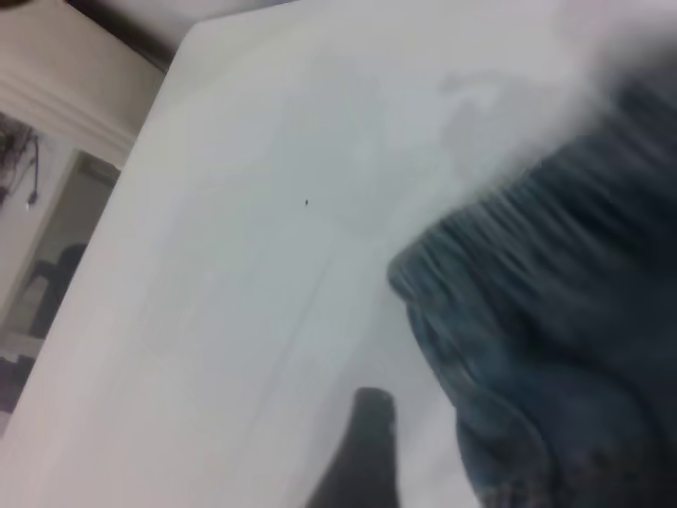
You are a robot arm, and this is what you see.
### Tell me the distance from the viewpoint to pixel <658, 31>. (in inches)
11.8

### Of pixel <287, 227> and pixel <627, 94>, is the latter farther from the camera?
no

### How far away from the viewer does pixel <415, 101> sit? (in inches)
16.3

